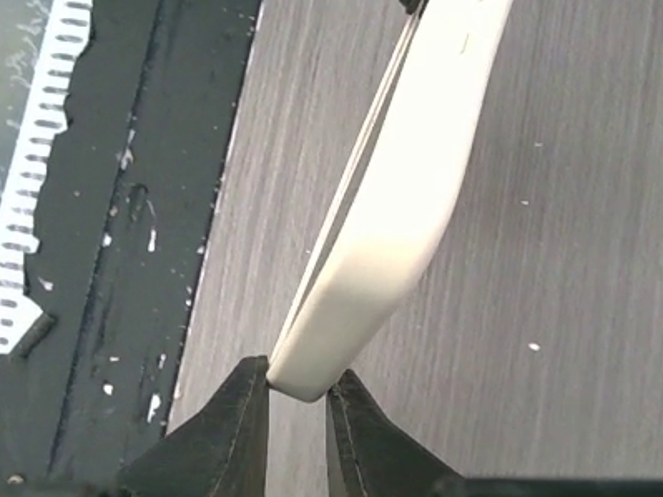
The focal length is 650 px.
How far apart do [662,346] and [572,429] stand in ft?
0.217

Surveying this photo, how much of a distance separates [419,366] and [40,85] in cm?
28.0

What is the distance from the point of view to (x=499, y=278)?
36.3 centimetres

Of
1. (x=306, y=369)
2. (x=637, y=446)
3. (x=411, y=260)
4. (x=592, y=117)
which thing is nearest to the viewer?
(x=411, y=260)

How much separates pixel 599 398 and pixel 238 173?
0.235 m

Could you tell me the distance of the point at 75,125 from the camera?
0.388 meters

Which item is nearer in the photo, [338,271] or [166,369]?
[338,271]

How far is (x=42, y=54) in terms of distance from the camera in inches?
15.72

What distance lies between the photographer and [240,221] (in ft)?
1.232

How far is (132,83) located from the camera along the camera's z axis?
392 mm

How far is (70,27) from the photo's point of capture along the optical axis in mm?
402

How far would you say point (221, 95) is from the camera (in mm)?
391

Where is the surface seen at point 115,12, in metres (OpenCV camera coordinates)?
(-0.131, -0.143, 0.402)

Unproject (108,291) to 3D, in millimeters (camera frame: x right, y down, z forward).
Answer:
(-128, 25, 370)

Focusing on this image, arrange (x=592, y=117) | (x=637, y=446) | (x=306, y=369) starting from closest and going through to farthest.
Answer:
(x=306, y=369)
(x=637, y=446)
(x=592, y=117)

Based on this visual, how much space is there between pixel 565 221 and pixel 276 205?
16.2cm

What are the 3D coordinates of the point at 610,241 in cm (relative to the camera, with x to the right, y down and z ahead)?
(15.4, -0.3, 36.4)

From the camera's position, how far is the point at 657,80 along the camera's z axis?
382mm

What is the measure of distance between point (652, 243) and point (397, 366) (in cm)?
15.5

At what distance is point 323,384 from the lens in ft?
0.375

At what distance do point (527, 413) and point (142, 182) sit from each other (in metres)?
0.253

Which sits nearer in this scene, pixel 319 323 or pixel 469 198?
pixel 319 323
